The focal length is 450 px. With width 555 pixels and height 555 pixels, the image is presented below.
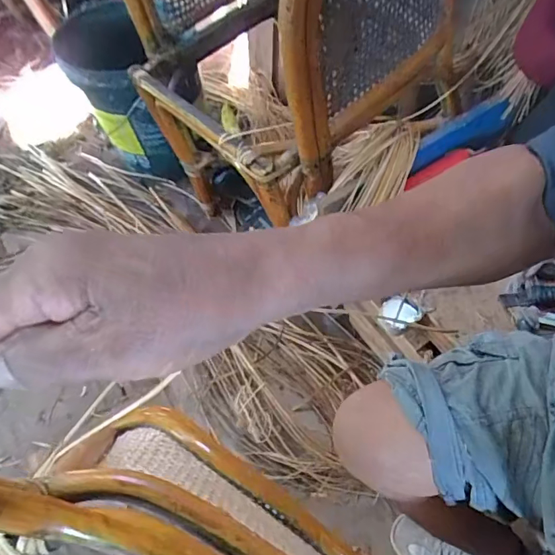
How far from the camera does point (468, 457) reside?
423mm

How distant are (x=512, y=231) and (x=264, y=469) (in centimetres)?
69.3

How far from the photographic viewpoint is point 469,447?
1.388ft

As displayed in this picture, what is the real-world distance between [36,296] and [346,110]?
604mm

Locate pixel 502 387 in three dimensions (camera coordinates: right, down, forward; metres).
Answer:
(0.235, 0.116, 0.434)

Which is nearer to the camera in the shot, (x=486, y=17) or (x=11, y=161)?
(x=486, y=17)

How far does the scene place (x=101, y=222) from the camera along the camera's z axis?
48.51 inches

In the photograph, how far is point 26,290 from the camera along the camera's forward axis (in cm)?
17.1

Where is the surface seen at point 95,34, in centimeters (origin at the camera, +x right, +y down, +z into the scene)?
(-40.8, -56.0, 116.0)

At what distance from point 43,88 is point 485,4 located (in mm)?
1443

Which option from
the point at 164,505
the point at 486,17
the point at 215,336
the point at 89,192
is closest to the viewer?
the point at 215,336

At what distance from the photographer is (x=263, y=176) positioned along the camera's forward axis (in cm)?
67.8

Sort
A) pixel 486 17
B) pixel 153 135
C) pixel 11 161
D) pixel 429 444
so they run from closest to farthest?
pixel 429 444
pixel 486 17
pixel 153 135
pixel 11 161

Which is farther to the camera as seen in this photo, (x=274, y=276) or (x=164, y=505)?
(x=164, y=505)

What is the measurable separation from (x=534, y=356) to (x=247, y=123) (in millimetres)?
1284

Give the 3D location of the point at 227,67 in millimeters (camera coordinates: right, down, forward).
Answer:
(-165, -759, 1729)

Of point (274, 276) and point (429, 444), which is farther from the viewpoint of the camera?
point (429, 444)

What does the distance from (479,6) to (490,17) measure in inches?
1.14

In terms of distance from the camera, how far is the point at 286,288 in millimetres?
190

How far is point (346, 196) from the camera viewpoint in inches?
25.59

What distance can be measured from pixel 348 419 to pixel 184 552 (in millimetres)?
215

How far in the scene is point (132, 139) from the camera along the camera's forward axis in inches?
47.74

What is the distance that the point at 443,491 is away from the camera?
45.4 centimetres
